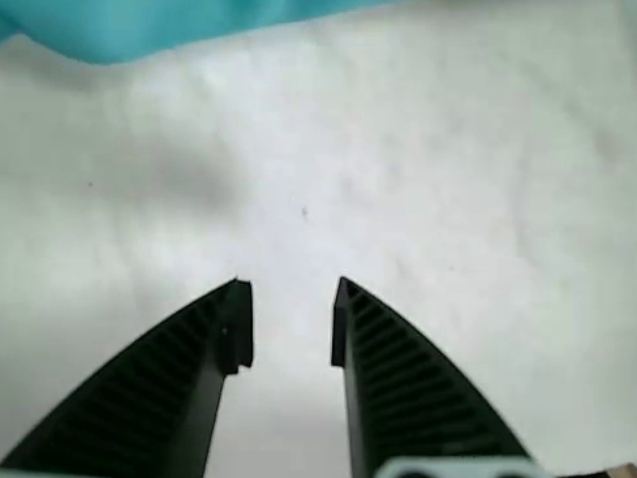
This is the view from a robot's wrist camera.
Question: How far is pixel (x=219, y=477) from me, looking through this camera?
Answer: 19.6 cm

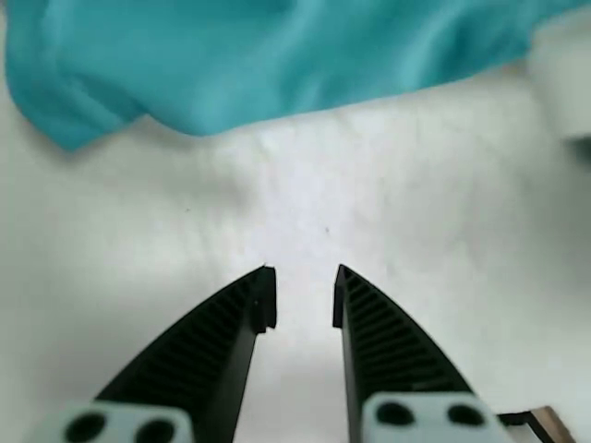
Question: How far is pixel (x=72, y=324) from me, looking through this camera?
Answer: 18.3 cm

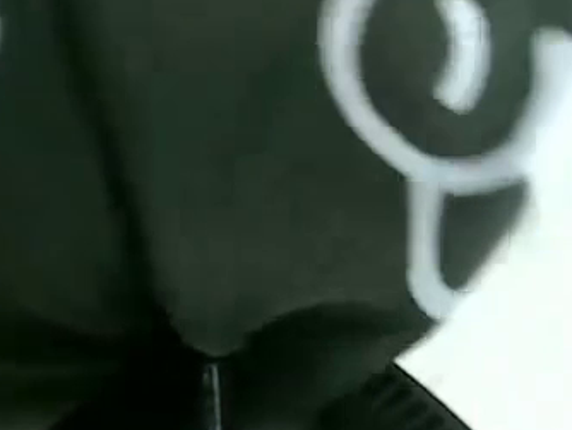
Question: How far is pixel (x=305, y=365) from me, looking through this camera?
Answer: 11.6 cm

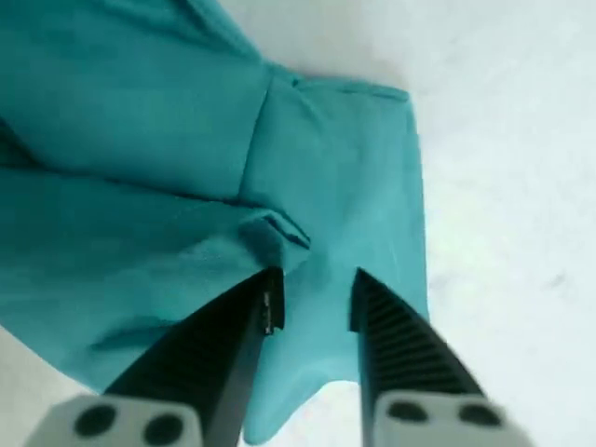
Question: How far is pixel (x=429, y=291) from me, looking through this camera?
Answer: 16.6 cm

